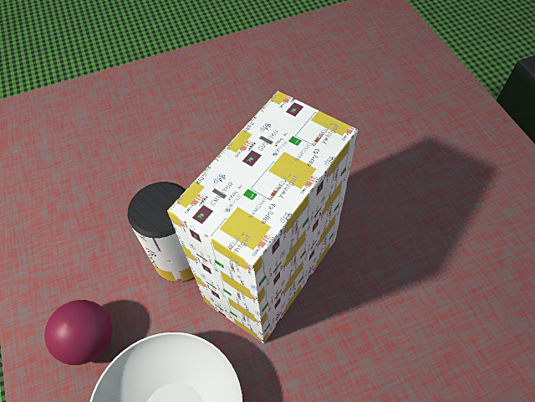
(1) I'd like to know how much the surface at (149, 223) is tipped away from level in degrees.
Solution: 0
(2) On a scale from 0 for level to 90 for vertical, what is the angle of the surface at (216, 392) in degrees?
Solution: 36
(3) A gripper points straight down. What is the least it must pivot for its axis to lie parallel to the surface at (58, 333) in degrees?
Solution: 67
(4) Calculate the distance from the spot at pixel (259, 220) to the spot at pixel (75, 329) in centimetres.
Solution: 24.2
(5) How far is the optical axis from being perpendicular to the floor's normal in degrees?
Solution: 58
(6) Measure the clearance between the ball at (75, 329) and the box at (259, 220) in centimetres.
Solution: 10.0
